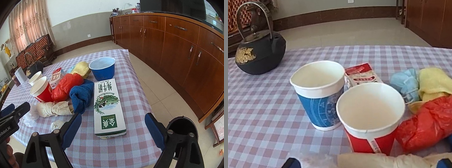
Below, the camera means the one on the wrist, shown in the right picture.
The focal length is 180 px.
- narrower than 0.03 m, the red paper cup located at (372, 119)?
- no
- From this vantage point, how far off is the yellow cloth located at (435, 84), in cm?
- about 25.3 cm
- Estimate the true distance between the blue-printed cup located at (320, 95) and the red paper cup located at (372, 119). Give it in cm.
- about 7.8 cm
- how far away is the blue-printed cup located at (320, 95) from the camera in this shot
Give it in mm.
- about 208 mm
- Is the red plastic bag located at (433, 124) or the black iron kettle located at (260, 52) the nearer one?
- the red plastic bag
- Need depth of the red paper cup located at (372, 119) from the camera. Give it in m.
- about 0.166 m
